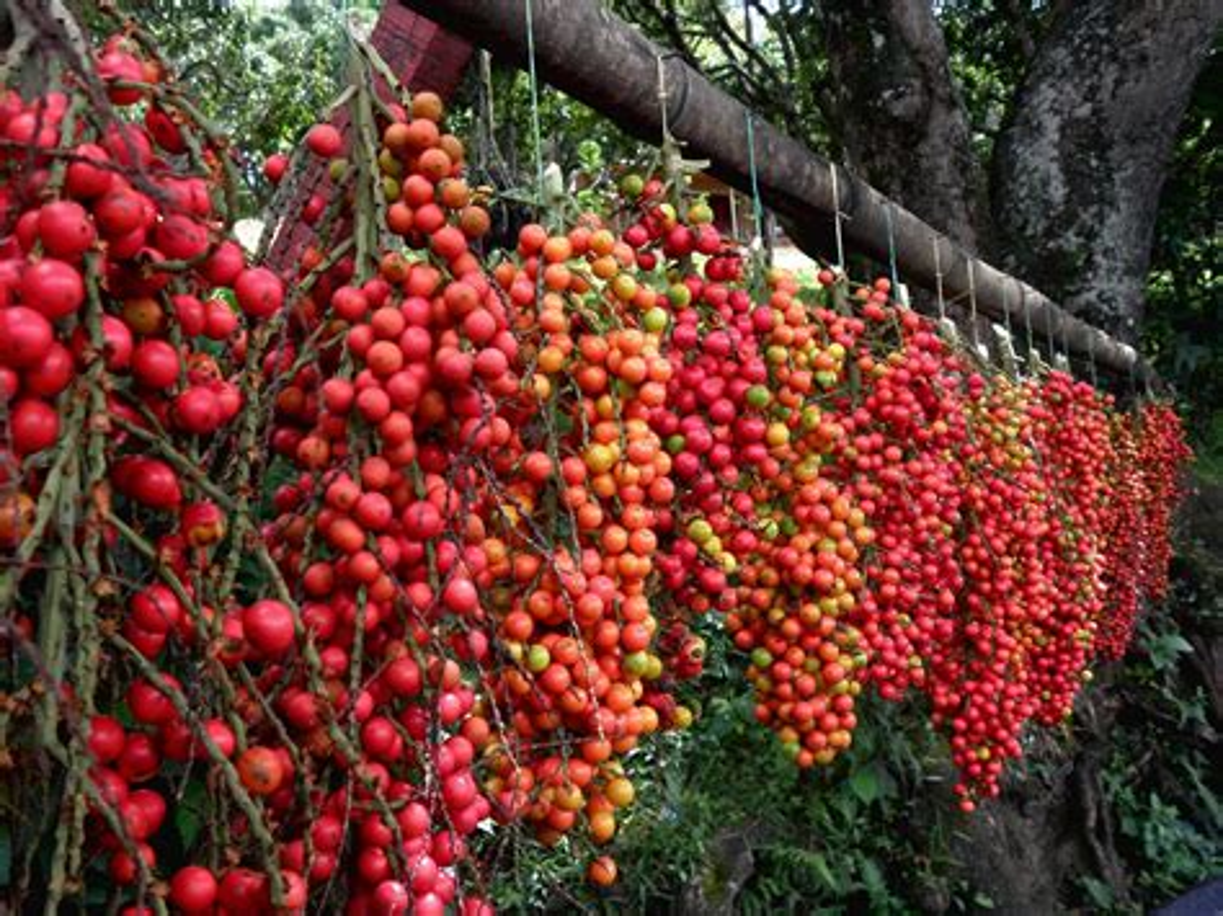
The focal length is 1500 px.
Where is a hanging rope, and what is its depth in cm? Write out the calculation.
Position in the image: (754, 179)
Edge pixels: (746, 112), (759, 238)
Span in pixels = √((759 - 746)² + (238 - 112)²) = 127 px
Real span ≈ 12.0 cm
Depth = focal length · real span / span in pixels = 1500 · 12.0 / 127 = 141.7 cm
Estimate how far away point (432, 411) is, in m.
0.972
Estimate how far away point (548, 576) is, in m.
1.056
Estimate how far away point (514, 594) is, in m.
1.066
